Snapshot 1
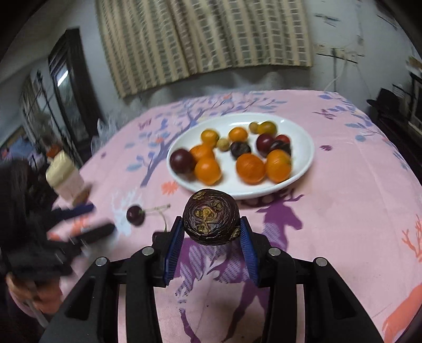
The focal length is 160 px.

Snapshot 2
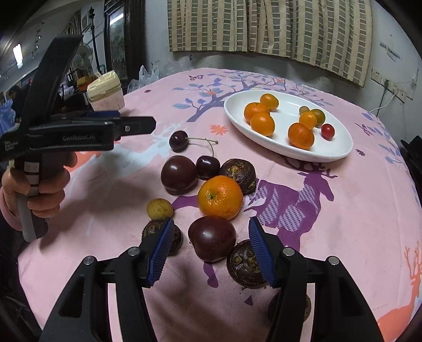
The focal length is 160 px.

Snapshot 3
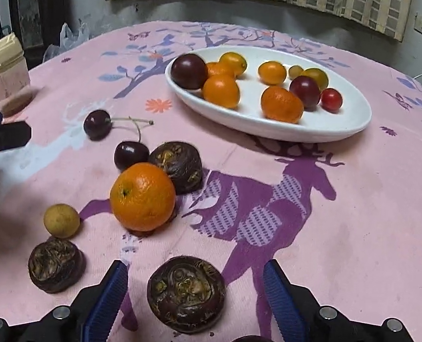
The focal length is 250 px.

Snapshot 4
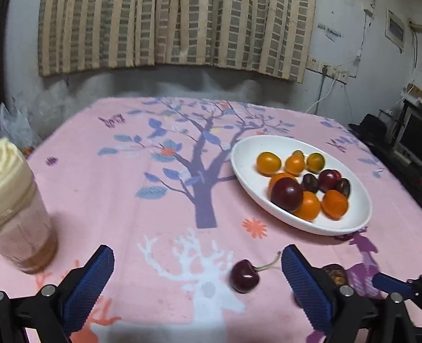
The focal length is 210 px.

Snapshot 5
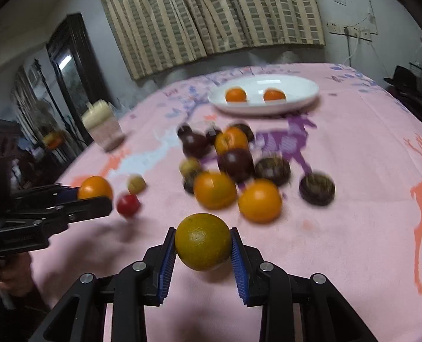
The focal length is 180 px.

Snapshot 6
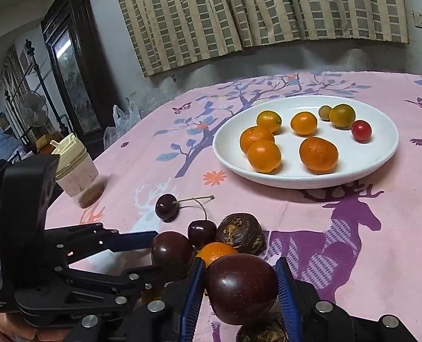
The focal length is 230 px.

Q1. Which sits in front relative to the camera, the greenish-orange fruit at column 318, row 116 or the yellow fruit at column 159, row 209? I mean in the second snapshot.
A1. yellow fruit

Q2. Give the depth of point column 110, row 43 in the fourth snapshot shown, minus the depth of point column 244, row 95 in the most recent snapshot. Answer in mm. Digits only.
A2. 175

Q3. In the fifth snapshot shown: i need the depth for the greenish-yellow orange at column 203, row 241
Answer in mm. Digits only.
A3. 92

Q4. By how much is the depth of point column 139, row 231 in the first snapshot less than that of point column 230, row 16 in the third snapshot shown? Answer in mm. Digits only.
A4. 768

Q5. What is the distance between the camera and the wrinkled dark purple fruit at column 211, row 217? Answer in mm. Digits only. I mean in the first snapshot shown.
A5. 111

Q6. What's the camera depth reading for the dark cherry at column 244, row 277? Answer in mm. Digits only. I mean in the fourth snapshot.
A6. 161

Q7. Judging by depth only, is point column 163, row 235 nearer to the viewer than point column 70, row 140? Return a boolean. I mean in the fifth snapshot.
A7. true

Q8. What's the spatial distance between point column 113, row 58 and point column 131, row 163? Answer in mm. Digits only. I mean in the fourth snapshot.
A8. 750

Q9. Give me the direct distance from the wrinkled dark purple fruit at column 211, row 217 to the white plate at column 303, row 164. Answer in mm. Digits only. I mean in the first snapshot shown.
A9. 165

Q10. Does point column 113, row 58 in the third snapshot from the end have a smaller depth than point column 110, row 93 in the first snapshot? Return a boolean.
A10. true

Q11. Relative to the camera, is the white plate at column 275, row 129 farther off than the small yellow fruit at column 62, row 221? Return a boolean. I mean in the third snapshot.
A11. true

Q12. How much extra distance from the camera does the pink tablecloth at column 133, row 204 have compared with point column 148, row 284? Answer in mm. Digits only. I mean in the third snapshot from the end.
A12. 79

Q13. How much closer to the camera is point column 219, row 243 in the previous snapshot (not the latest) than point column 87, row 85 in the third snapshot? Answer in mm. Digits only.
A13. 227

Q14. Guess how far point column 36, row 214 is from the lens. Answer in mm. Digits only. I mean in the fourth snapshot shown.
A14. 128

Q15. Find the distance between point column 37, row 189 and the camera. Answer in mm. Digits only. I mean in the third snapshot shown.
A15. 175

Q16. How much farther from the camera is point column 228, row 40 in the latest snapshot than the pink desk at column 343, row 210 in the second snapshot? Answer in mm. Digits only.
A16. 733

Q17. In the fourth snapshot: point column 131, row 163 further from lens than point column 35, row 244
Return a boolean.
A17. true

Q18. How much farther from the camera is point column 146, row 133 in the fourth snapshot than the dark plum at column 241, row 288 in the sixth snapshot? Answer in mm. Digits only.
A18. 302

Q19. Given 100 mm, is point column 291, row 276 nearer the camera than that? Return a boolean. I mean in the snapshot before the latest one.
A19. true

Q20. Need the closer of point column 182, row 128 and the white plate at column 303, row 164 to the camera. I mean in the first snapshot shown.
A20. white plate at column 303, row 164

